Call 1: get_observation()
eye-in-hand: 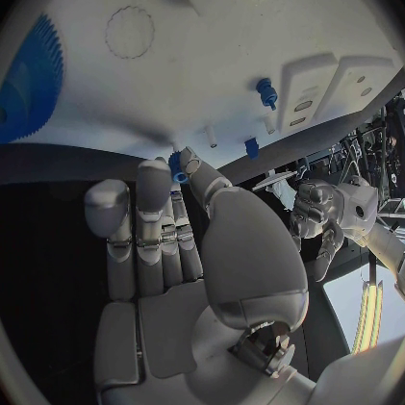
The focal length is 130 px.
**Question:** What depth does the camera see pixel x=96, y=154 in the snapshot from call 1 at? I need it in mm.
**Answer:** 107

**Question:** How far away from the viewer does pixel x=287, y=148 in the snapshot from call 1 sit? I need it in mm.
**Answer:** 288

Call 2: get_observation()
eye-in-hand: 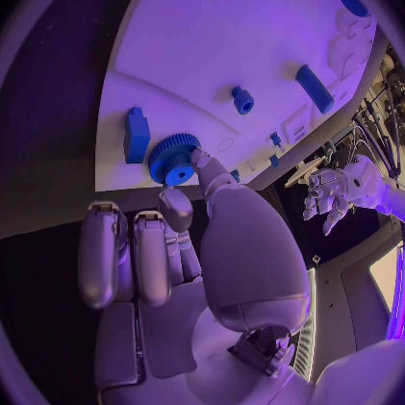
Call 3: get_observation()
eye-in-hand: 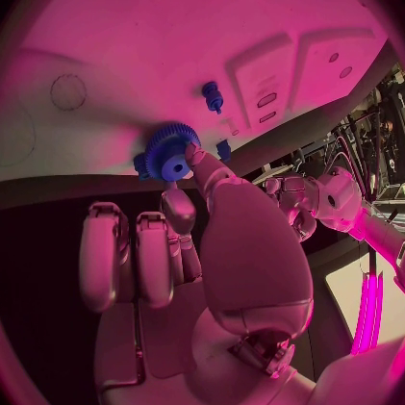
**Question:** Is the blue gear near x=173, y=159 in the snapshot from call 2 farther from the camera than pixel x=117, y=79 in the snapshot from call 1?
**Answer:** yes

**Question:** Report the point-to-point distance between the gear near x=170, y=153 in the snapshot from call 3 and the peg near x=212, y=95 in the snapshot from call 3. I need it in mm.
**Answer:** 57

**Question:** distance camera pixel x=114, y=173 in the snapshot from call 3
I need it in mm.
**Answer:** 145

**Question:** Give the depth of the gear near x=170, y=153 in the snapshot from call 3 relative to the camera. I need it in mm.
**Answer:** 120

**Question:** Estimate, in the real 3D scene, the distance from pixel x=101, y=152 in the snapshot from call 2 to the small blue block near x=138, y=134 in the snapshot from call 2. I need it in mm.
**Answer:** 49

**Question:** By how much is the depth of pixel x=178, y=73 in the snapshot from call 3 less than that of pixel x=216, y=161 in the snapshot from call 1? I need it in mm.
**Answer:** 168

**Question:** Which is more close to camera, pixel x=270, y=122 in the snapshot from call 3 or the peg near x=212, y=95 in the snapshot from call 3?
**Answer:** peg near x=212, y=95 in the snapshot from call 3

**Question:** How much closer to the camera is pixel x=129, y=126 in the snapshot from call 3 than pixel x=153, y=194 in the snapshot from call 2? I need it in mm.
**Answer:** 112

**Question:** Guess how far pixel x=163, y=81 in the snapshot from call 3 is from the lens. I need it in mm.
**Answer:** 71

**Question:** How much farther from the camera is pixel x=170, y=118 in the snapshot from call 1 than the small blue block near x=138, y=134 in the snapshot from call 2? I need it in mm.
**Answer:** 35

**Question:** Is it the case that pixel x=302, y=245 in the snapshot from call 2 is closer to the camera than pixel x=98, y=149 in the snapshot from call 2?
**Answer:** no

